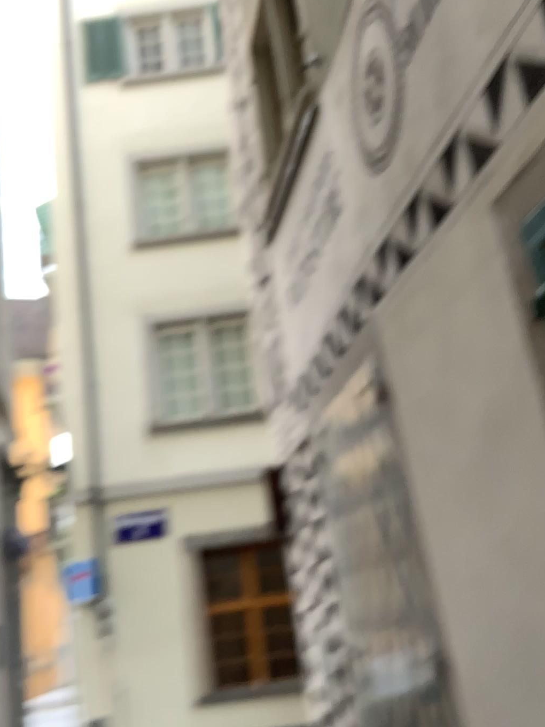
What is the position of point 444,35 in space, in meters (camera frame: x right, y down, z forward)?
(0.58, -1.11, 2.91)

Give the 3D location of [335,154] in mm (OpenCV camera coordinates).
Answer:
(315, -1035, 4296)

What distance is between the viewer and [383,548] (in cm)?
409

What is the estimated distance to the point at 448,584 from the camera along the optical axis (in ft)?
11.1

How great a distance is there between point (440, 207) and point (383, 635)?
2130 millimetres

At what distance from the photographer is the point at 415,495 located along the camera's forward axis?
3.63 metres

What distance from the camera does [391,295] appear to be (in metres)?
3.75

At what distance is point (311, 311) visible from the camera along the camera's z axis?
4.86 m

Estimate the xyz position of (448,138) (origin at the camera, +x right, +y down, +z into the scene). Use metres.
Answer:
(0.60, -0.77, 2.97)

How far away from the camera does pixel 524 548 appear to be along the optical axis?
9.00 feet

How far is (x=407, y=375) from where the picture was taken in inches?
142

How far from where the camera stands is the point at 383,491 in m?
4.00

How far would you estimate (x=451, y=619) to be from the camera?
3365 mm
